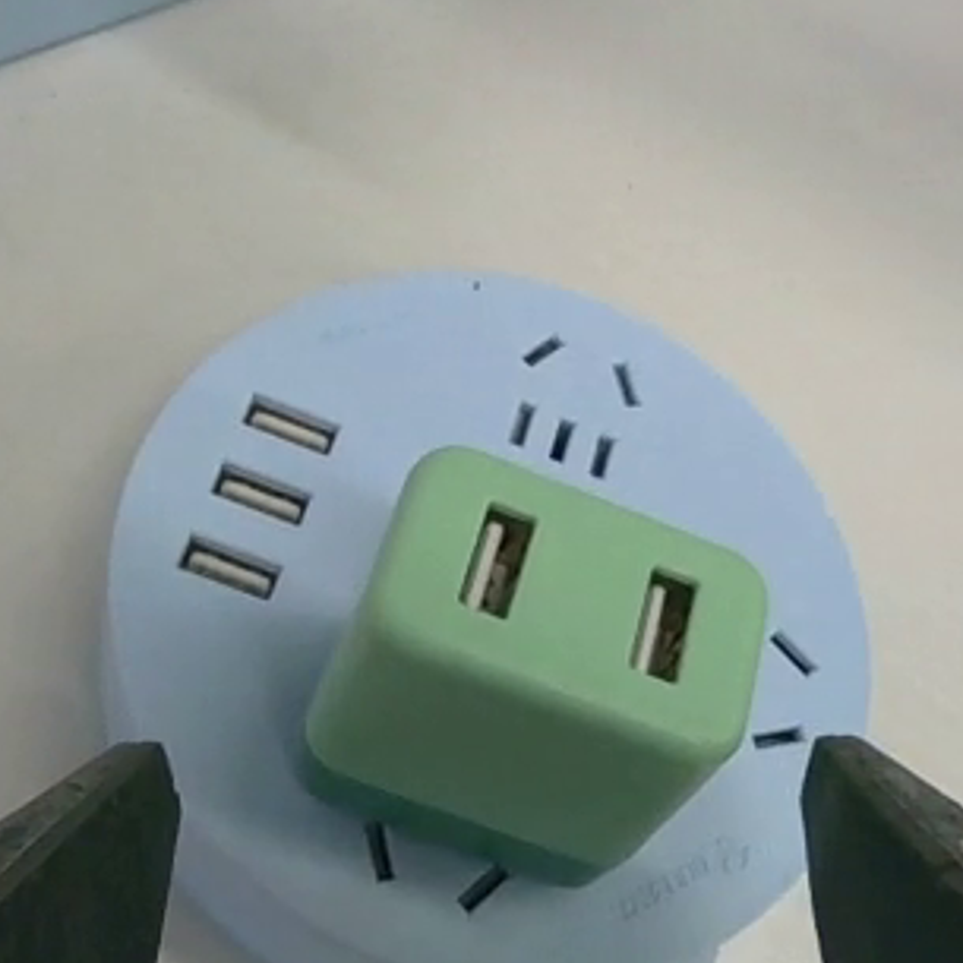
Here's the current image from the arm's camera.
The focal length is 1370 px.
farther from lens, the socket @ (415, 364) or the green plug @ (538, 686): the socket
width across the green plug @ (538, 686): 3.9cm
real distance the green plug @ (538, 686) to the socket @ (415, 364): 8.0cm
